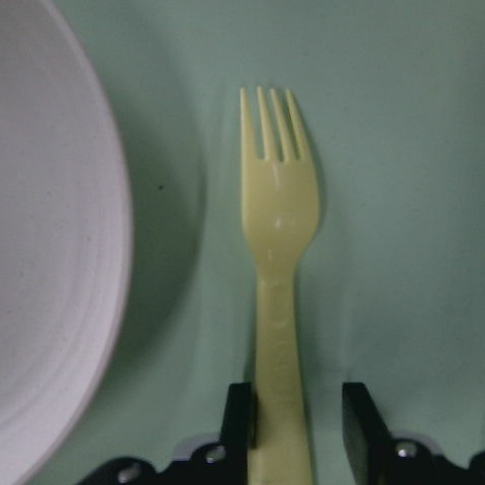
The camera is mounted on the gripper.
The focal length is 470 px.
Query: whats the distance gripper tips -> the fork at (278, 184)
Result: Approximately 7.8 cm.
